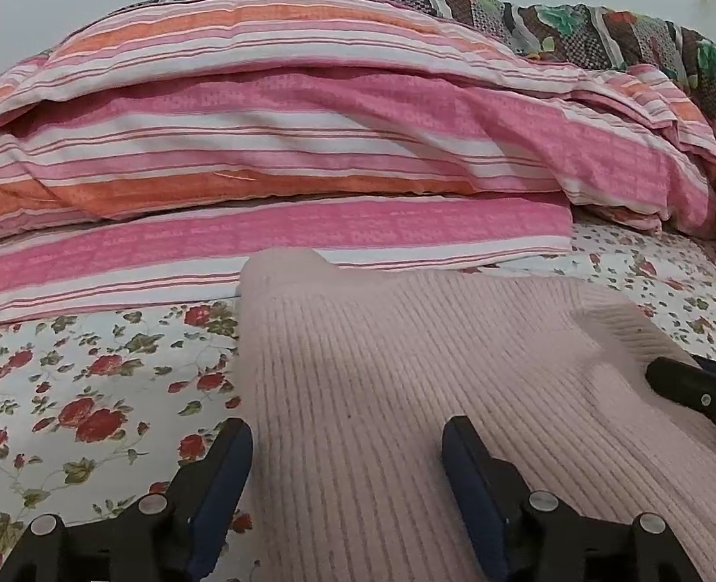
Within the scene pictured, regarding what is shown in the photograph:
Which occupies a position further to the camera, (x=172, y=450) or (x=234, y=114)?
(x=234, y=114)

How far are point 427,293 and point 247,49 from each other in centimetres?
22.6

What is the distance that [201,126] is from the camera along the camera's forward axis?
265 millimetres

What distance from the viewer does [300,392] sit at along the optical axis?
0.437 feet

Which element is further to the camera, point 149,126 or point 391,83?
point 391,83

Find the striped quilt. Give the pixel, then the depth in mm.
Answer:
(257, 135), 279 mm

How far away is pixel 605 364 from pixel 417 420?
0.308 ft

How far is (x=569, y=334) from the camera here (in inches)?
6.53

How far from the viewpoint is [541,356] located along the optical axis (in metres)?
0.15

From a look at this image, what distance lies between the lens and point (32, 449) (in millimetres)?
126

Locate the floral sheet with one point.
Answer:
(0, 393)

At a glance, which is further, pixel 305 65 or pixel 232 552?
pixel 305 65

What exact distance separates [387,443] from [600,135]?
0.39 meters

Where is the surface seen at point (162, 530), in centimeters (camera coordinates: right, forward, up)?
(-4.0, 6.2, -4.8)

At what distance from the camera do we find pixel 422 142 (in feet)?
1.00

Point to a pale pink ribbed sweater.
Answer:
[386,393]

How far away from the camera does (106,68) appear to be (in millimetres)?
226

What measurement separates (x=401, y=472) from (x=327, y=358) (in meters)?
0.05

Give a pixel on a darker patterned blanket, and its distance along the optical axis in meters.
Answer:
(546, 13), 0.414 meters

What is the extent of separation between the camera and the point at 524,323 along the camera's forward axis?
17.1cm

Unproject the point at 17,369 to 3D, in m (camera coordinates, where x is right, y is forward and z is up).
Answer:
(-0.205, 0.168, -0.042)
